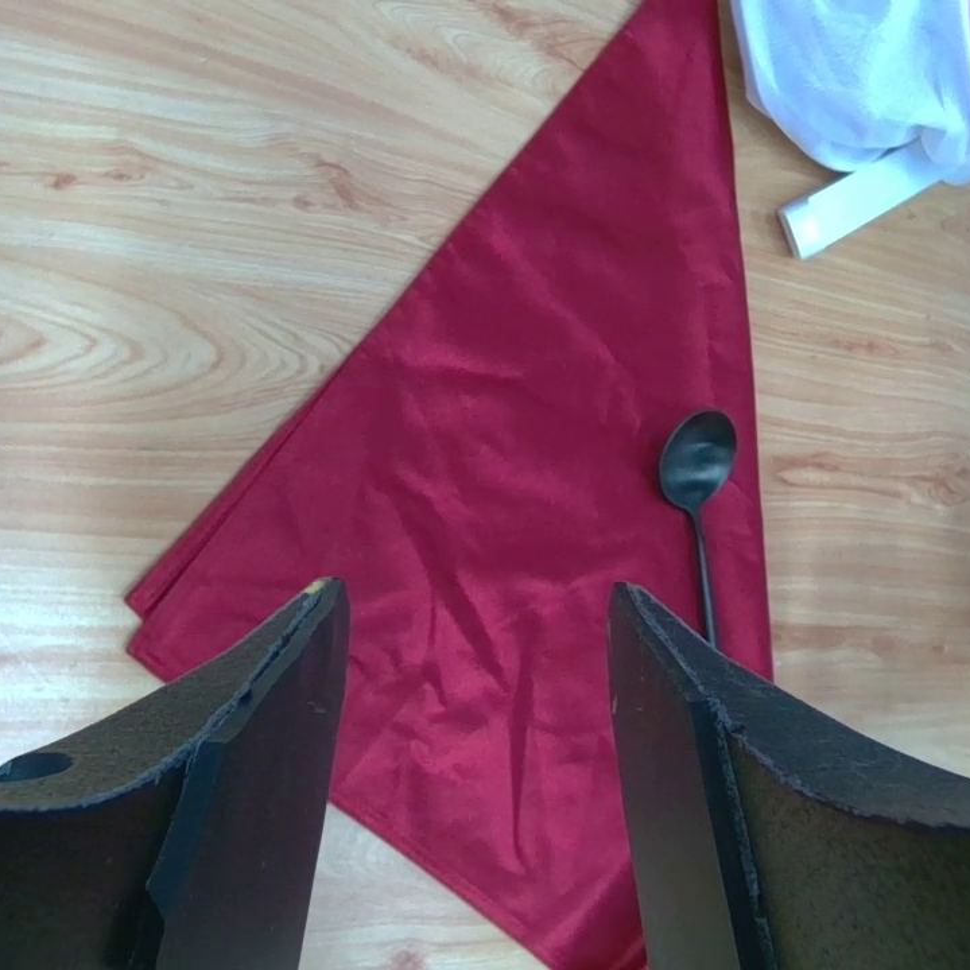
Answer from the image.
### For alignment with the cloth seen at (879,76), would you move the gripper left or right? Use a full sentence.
To center on the cloth seen at (879,76), the arm must translate right.

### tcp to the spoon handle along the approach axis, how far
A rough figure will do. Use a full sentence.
For the fingertips to be even with the spoon handle, the arm must advance 206 millimeters.

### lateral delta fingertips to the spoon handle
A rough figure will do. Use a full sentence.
The left/right displacement of the spoon handle relative to the tool tip is 110 millimeters right.

